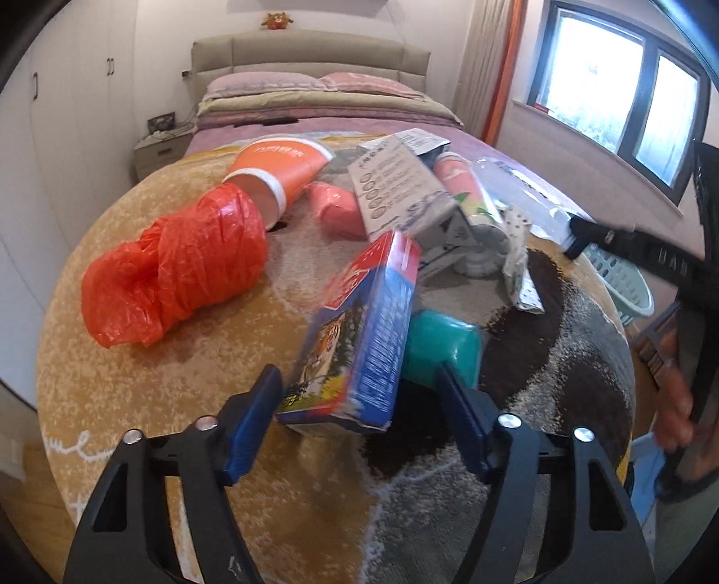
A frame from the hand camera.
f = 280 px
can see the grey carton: yes
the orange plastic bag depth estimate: 10.6 centimeters
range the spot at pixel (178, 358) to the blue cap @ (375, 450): not in view
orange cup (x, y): (283, 171)
